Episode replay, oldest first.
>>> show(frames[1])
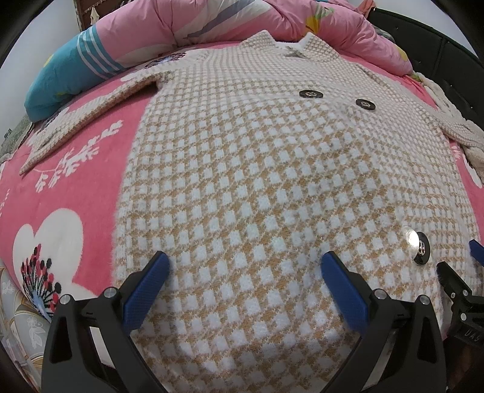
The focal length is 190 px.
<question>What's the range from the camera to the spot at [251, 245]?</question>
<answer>10.2cm</answer>
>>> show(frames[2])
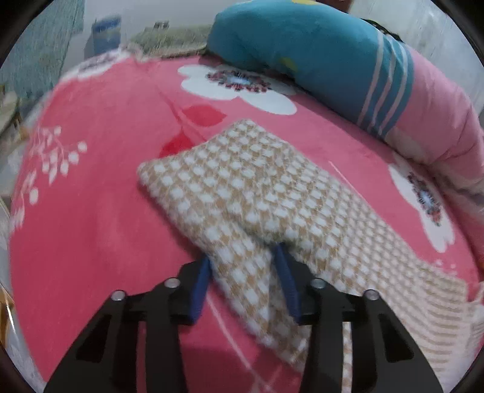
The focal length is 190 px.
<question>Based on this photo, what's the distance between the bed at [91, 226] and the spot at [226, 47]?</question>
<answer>42.6cm</answer>
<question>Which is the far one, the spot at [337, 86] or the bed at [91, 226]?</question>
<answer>The spot at [337, 86]</answer>
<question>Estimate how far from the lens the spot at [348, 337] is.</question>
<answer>8.1cm</answer>
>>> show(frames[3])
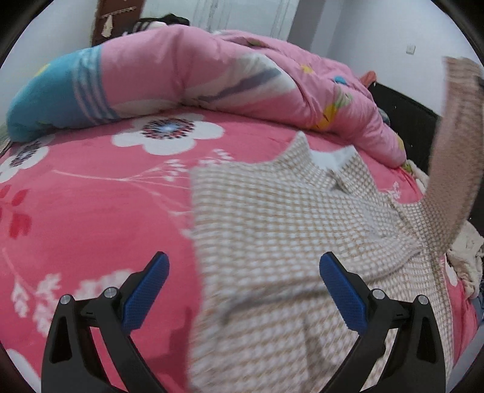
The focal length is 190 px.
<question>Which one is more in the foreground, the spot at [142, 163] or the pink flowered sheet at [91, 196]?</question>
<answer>The pink flowered sheet at [91, 196]</answer>
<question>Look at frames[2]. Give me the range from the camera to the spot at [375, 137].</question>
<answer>29.7cm</answer>
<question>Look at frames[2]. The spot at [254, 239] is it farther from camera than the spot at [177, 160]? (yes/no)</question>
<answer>No</answer>
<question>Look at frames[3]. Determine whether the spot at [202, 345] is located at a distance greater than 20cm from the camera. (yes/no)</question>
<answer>No</answer>
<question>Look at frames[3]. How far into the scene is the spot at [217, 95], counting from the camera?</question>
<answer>45.2cm</answer>
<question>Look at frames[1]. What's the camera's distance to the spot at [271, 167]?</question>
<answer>12.0cm</answer>
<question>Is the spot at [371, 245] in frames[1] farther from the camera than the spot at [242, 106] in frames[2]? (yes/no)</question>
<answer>No</answer>
